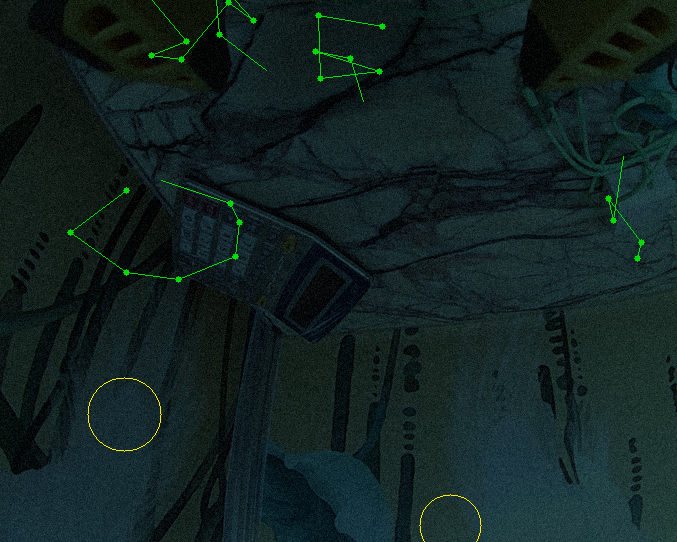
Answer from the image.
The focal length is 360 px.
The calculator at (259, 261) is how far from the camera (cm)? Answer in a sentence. It's roughly 29.9 cm from the lens.
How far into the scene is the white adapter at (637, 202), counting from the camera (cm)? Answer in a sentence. That's 19.4 cm.
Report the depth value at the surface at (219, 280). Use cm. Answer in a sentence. I'd estimate 33.2 cm.
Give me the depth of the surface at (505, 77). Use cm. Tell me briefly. 17.7 cm, roughly.
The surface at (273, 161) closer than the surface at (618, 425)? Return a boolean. true
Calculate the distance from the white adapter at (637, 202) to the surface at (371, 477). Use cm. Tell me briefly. approx 39.4 cm
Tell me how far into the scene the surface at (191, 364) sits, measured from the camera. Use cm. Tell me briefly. 36.1 cm or so.
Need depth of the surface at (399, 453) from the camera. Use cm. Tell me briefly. 37.9 cm from the camera.
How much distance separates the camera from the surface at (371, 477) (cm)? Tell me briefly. Estimated at 37.0 cm.
